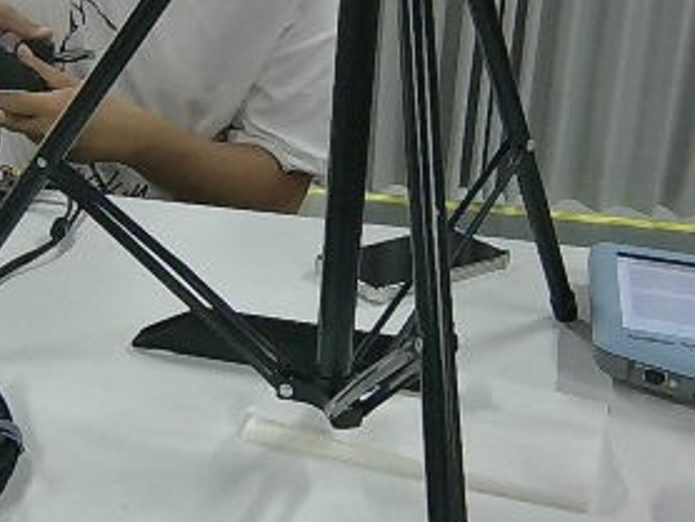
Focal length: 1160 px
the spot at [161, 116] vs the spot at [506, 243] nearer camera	The spot at [506, 243]
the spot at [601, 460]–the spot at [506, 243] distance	360 millimeters
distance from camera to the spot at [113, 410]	741 millimeters
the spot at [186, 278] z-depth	706 millimeters
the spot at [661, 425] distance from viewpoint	782 millimeters
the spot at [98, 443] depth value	704 millimeters
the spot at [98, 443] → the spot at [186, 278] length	114 millimeters
